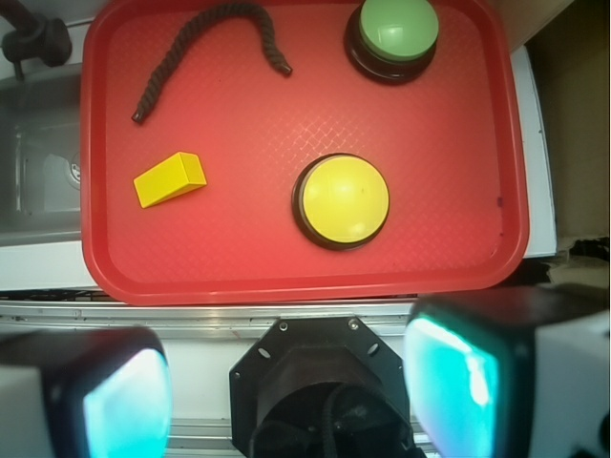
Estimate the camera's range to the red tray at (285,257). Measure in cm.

30.3 cm or so.

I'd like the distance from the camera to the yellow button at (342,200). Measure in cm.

That's 27.3 cm.

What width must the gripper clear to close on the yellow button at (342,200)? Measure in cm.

That'd be about 7.7 cm.

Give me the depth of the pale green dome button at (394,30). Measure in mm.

I'd estimate 280 mm.

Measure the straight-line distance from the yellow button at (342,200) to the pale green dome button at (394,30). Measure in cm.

Estimated: 16.9 cm.

